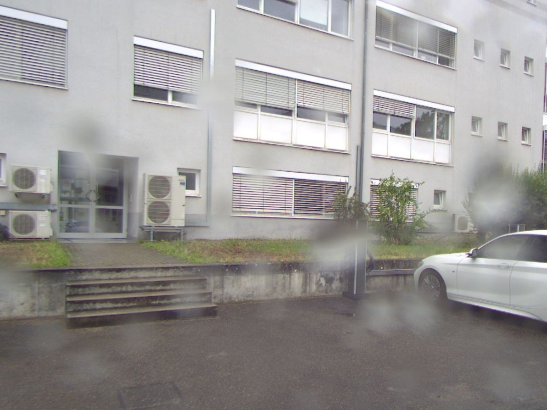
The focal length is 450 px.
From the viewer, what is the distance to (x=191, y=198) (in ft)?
42.9

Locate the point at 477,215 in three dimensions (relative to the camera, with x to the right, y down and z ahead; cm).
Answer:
(627, 30, 1345)

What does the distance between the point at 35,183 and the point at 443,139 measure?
14.4 meters

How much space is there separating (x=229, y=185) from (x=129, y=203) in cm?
290

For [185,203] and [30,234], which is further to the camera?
[185,203]

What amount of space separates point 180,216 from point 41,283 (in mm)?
5950

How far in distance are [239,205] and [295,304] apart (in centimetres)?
592

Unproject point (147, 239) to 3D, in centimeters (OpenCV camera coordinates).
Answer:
(-314, 83, 1152)

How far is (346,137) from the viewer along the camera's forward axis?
51.6 feet

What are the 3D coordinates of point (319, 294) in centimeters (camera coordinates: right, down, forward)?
(88, 164, 853)

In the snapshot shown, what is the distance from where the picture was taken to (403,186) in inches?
537

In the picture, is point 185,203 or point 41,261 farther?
point 185,203

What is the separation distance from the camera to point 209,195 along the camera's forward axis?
521 inches

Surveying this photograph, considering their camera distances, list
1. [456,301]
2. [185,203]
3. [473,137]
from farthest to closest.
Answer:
[473,137] → [185,203] → [456,301]

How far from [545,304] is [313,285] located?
3.94 metres

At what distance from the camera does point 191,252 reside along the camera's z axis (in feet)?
28.1

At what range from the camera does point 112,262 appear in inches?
275

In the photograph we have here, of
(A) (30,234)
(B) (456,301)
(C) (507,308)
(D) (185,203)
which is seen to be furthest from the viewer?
(D) (185,203)

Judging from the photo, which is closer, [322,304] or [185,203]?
[322,304]

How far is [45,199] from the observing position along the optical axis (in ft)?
37.5

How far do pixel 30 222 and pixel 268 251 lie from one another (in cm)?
571

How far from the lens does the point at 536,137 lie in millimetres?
20539

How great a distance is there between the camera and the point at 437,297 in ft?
25.6
